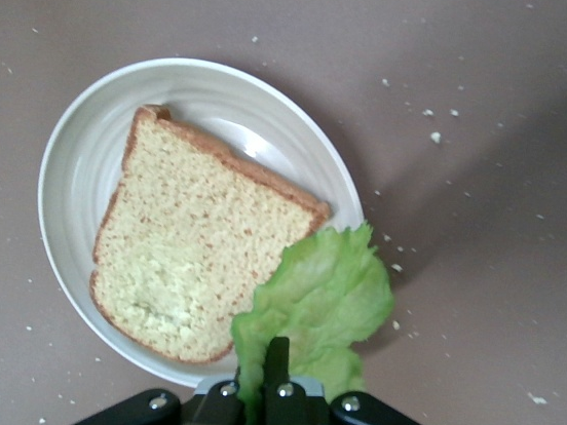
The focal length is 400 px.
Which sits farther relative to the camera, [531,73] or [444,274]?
[444,274]

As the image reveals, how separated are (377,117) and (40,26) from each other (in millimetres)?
208

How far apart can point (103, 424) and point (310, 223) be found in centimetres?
13.5

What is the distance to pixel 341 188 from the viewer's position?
0.201 meters

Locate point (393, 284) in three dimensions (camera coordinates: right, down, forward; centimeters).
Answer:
(6.6, 4.3, 23.3)

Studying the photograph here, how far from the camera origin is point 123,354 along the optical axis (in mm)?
265

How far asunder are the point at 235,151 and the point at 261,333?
0.364 ft

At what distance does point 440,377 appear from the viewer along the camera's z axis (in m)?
0.243

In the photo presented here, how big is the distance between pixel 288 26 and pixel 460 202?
0.131 m

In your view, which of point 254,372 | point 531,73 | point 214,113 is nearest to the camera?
point 254,372

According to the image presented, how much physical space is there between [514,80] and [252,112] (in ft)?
0.428

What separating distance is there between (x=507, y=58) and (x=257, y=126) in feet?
0.421

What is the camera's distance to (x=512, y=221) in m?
0.206

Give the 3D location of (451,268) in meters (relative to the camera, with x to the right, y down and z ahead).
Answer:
(0.095, 0.032, 0.222)

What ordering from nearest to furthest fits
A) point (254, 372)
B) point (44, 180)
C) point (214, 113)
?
point (254, 372)
point (214, 113)
point (44, 180)

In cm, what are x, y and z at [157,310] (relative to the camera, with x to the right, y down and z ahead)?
(-8.0, 6.3, 25.6)

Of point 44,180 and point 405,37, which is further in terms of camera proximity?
point 44,180

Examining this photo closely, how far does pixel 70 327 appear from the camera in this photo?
1.015 feet

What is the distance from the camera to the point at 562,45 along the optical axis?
179mm

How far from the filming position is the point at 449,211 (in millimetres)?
213

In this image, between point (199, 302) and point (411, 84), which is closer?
point (411, 84)

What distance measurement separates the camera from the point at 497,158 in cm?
19.9

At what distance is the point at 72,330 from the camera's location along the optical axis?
310mm
